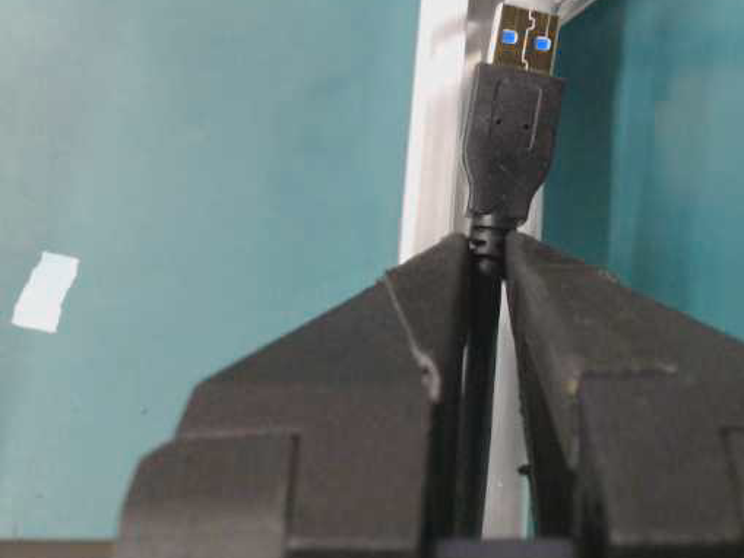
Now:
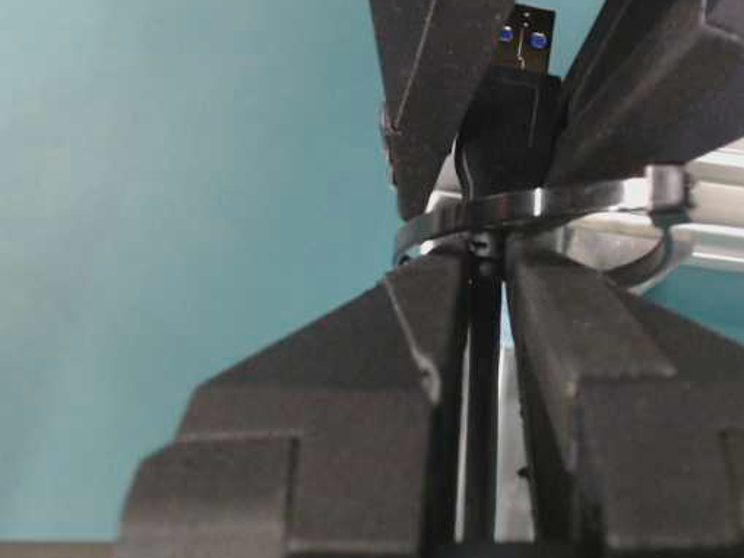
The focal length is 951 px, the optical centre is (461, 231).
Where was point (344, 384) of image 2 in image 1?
on the gripper
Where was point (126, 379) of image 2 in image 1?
[186, 53]
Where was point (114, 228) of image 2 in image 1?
out of view
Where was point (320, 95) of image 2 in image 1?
out of view
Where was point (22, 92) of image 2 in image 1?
out of view
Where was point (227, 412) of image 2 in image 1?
on the gripper
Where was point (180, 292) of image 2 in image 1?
out of view
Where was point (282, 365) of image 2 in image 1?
on the gripper
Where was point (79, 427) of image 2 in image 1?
[146, 93]
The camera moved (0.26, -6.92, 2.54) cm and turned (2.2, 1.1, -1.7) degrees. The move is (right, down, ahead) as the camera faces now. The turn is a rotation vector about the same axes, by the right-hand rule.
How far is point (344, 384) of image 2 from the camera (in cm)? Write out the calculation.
Same point in image 1: it moves with the camera, so can't triangulate
Depth by eye ≈ 8.1 cm
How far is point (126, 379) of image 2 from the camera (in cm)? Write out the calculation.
Same point in image 1: (186, 53)
Lens distortion: small
With the camera's turn undone = (186, 53) rotated by (-2.2, -1.1, 1.7) degrees = (173, 81)
Parallax in y = 81 − 379 = -298 px
Pixels from centre = 81 − 231 = -150 px
Depth = (focal length × move down − pixels from centre × move ahead) / parallax = (951 × (-6.92) − (-150) × 2.54) / (-298) = (-6580.92 − (-381)) / (-298) = -6199.92 / (-298) = 20.8 cm
